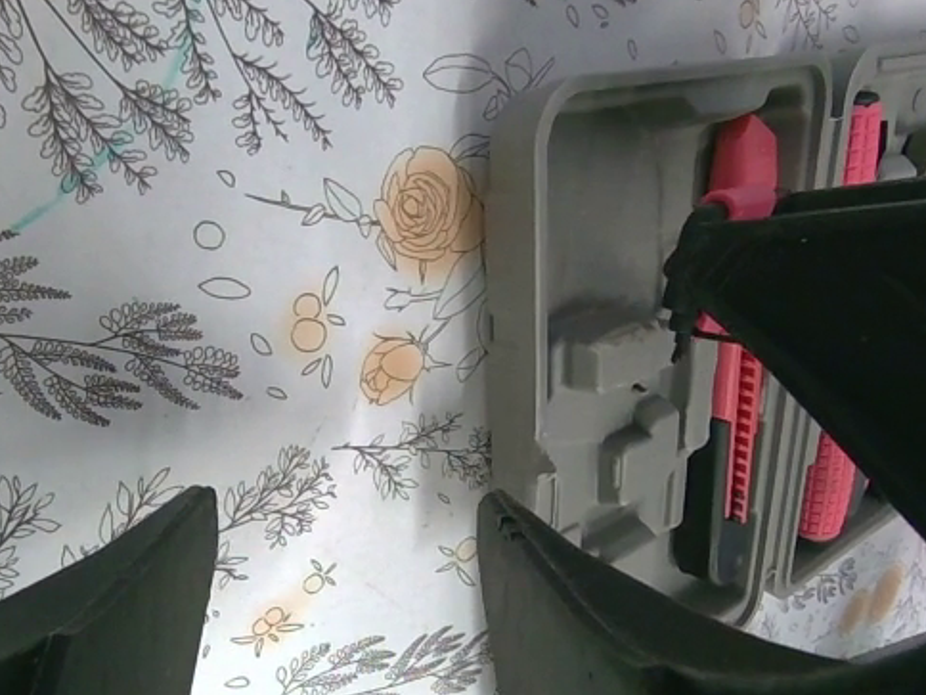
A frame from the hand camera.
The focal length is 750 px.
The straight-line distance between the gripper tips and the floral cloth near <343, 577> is 0.050 m.
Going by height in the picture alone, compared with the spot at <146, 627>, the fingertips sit higher.
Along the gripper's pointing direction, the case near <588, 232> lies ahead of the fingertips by 0.079 m.
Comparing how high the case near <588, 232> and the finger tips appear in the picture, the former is higher.
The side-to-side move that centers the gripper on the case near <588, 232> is 0.063 m right.
